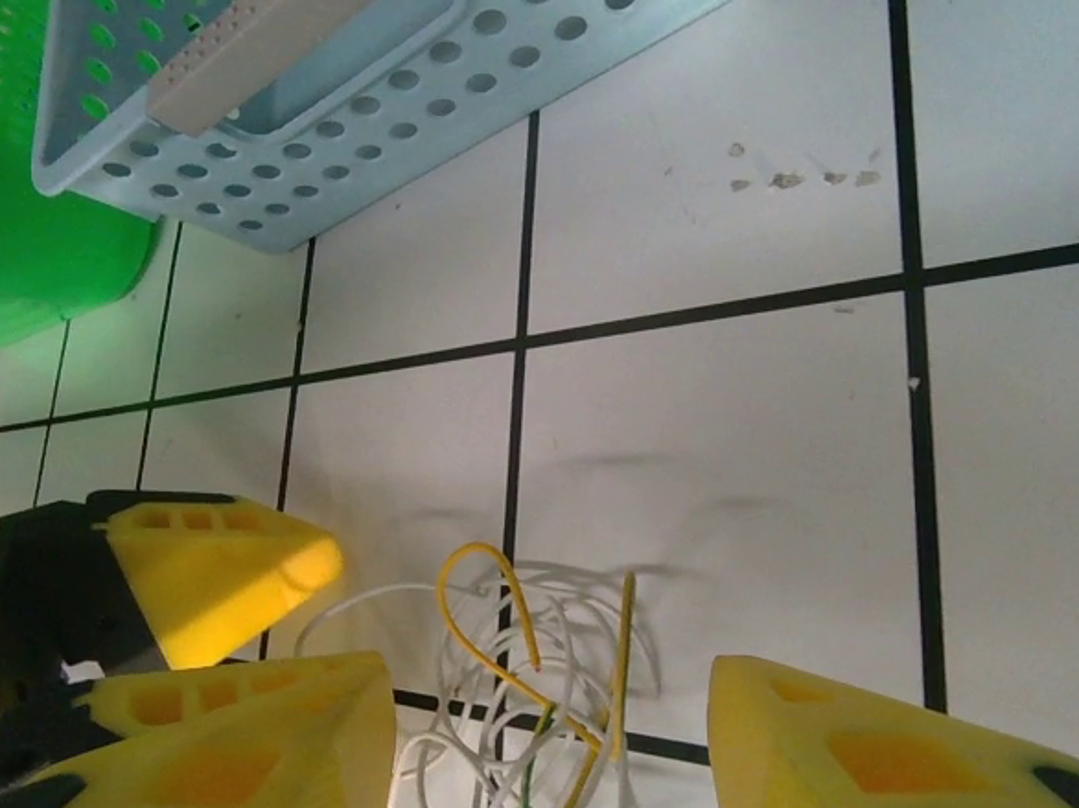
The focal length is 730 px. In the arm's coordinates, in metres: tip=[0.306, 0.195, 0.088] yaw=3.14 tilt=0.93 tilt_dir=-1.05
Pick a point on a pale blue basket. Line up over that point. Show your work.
Pale blue basket: pixel (404, 92)
Going straight down, the gripper lands at: (750, 679)
Error right in the picture ~ -0.065 m
Error up in the picture ~ 0.155 m
Picture right, in the arm's axes = (cos(yaw), sin(yaw)) = (cos(3.14), sin(3.14)) = (-1.000, 0.002)
Picture up, in the arm's axes = (-sin(yaw), cos(yaw)) = (-0.002, -1.000)
Move = error right * picture right + error up * picture up = -0.065 * (-1.000, 0.002) + 0.155 * (-0.002, -1.000) = (0.065, -0.155) m
Goal = tip + move = (0.306, 0.195) + (0.065, -0.155) = (0.371, 0.040) m
Length of the move = sqrt(0.065**2 + (-0.155)**2) = 0.168 m
Lined up already (within 0.02 m)? 0.168 >= 0.02, so no
